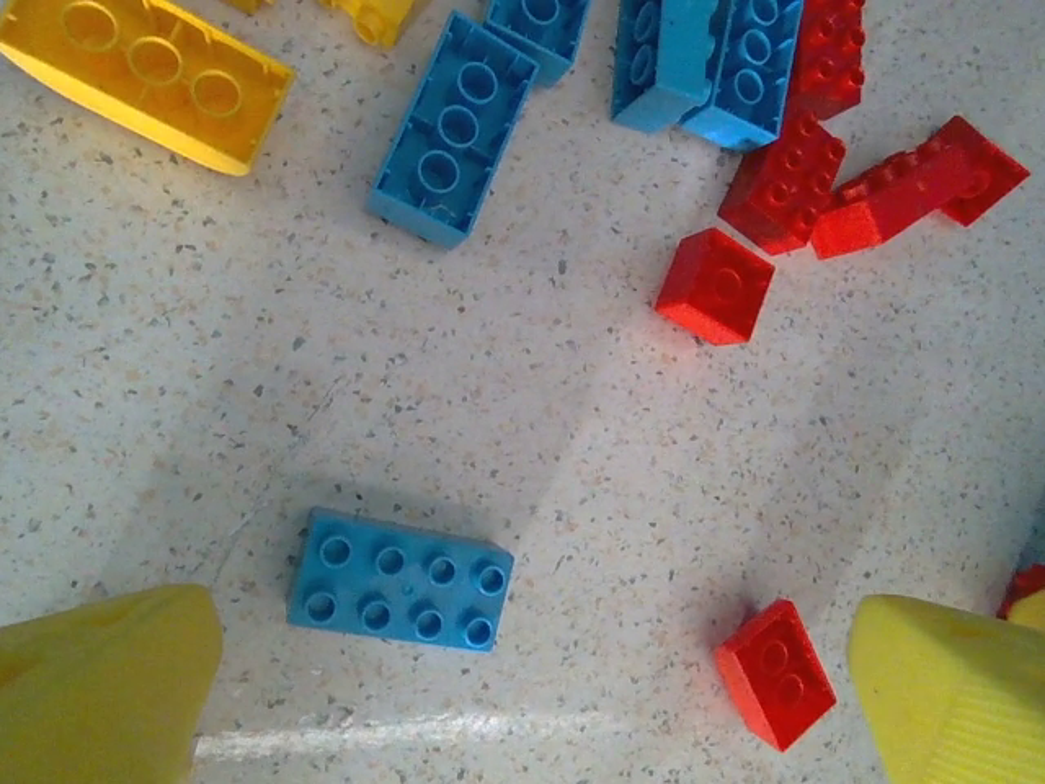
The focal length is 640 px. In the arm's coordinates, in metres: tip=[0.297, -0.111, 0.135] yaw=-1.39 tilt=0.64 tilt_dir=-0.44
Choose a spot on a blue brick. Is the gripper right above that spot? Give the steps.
Blue brick: at (430, 188)
Where the gripper would land: (384, 508)
Gap right in the image ~ 0.008 m
Gap up in the image ~ 0.099 m
Image right, in the arm's axes = (cos(yaw), sin(yaw)) = (cos(-1.39), sin(-1.39)) = (0.180, -0.984)
Image up, in the arm's axes = (-sin(yaw), cos(yaw)) = (0.984, 0.180)
Move = gap right * image right + gap up * image up = 0.008 * (0.180, -0.984) + 0.099 * (0.984, 0.180) = (0.099, 0.010) m
Target = tip + move = (0.297, -0.111) + (0.099, 0.010) = (0.396, -0.101) m
Length of the move = sqrt(0.099**2 + 0.010**2) = 0.100 m
Lined up (within 0.02 m)? 0.100 >= 0.02, so no
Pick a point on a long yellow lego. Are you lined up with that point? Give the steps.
Long yellow lego: at (136, 61)
Where the gripper would land: (384, 508)
Gap right in the image ~ -0.070 m
Gap up in the image ~ 0.124 m
Image right, in the arm's axes = (cos(yaw), sin(yaw)) = (cos(-1.39), sin(-1.39)) = (0.180, -0.984)
Image up, in the arm's axes = (-sin(yaw), cos(yaw)) = (0.984, 0.180)
Move = gap right * image right + gap up * image up = -0.070 * (0.180, -0.984) + 0.124 * (0.984, 0.180) = (0.109, 0.091) m
Target = tip + move = (0.297, -0.111) + (0.109, 0.091) = (0.406, -0.020) m
Length of the move = sqrt(0.109**2 + 0.091**2) = 0.142 m
Lined up (within 0.02 m)? 0.142 >= 0.02, so no
